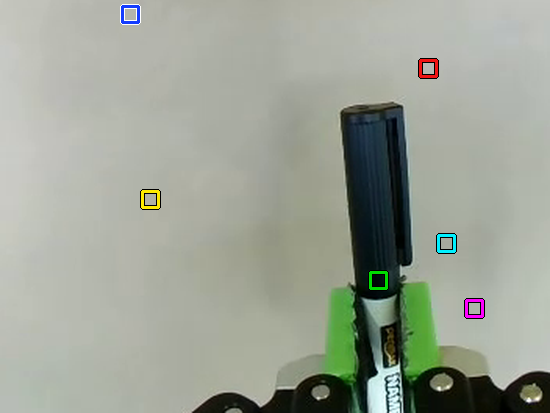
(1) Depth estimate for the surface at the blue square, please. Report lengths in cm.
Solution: 19.0 centimeters
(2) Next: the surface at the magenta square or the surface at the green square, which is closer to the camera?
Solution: the surface at the green square
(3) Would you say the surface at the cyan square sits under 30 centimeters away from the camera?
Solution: yes
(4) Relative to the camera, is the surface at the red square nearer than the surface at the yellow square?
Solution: yes
